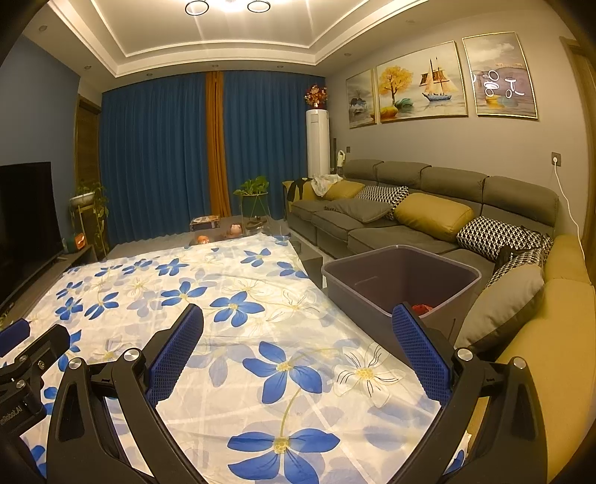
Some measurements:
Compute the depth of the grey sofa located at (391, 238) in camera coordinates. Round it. 5 feet
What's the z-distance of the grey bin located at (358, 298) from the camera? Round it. 1 foot
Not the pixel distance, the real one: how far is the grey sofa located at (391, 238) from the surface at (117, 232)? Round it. 11 feet
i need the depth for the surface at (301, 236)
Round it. 9 feet
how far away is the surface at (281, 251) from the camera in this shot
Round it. 2 feet
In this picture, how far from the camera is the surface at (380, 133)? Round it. 8 feet
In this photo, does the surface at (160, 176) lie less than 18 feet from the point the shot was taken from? yes
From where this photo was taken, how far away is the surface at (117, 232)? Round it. 8 feet
